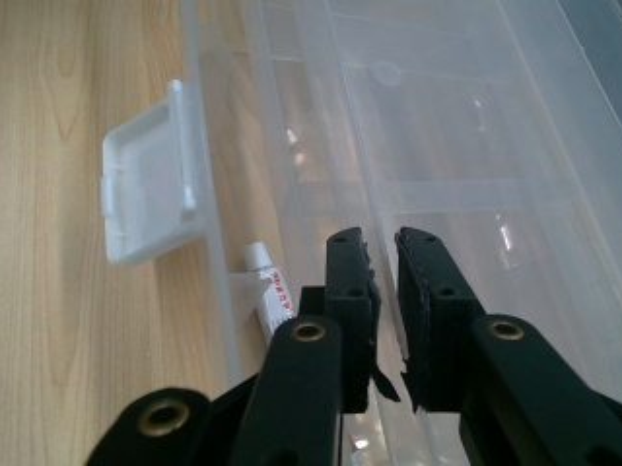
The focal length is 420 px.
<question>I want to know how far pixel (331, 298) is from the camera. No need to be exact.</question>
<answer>8cm</answer>
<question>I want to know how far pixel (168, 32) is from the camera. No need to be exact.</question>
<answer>32cm</answer>
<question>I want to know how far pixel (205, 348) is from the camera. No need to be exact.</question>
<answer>24cm</answer>
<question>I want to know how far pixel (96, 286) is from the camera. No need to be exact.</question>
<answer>23cm</answer>
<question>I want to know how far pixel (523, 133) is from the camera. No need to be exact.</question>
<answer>26cm</answer>
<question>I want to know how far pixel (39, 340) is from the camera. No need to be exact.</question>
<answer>22cm</answer>
